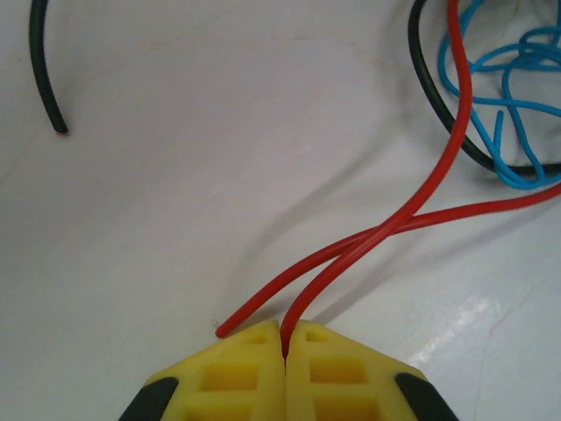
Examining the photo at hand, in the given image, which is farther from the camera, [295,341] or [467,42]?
[467,42]

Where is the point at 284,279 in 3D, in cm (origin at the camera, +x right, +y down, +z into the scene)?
(0.1, 1.8, 9.2)

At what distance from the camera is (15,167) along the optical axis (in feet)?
0.30

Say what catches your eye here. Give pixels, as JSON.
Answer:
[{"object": "red cable", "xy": [368, 241]}]

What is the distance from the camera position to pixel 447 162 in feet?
0.29

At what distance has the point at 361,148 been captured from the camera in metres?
0.10

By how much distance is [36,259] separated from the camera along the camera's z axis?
9.0 cm

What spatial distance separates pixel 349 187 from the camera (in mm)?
103

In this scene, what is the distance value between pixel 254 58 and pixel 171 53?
0.98 inches

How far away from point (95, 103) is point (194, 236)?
0.05 m

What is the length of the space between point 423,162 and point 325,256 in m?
0.05

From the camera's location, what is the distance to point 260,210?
99 millimetres

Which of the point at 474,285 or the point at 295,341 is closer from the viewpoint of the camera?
the point at 295,341

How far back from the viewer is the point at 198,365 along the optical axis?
69 mm

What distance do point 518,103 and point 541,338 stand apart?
2.92 inches

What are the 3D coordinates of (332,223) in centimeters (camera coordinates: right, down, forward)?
(1.5, 0.4, 10.1)

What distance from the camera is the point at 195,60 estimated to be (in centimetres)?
10.3
